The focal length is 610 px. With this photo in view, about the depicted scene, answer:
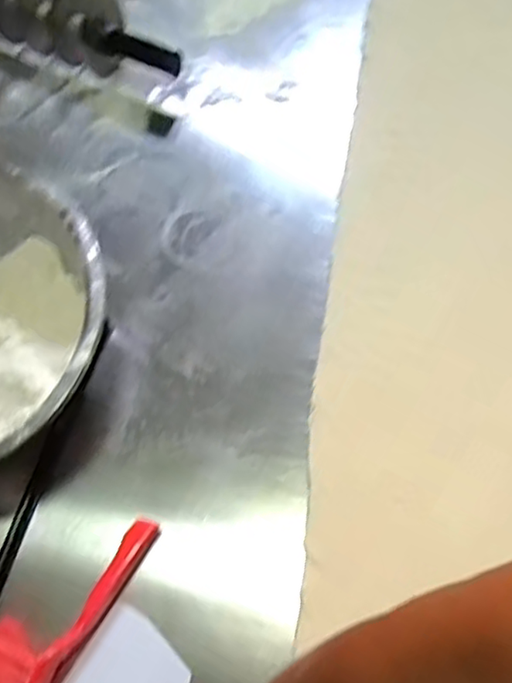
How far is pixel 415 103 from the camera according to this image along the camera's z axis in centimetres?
82.5

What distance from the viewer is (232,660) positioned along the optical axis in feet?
1.68

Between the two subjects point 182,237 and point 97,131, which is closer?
point 182,237

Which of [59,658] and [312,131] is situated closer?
[59,658]

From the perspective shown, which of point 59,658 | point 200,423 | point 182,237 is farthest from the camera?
point 182,237

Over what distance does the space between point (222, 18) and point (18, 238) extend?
1.467 ft

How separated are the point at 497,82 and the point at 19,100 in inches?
23.46

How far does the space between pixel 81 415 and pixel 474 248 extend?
48.5 cm

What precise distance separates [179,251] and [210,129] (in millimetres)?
187

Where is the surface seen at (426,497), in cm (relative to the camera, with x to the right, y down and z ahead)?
(17.0, 15.7, 57.9)

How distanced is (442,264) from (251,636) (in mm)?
460

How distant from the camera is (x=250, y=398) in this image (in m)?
0.66

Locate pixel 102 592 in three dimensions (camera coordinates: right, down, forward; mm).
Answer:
(-146, 239, 538)

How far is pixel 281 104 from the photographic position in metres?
0.86

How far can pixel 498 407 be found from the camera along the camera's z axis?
629mm

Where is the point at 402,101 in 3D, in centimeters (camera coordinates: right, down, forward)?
(17.8, -26.7, 83.0)

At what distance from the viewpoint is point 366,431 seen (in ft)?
2.05

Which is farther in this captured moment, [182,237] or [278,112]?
[278,112]

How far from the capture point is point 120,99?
0.89 meters

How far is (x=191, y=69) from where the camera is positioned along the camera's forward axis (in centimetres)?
92.6

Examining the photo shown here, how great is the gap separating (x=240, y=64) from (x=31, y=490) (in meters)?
0.62

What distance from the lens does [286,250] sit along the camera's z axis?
2.449ft

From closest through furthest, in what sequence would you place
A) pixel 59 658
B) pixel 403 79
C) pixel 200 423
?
1. pixel 59 658
2. pixel 200 423
3. pixel 403 79
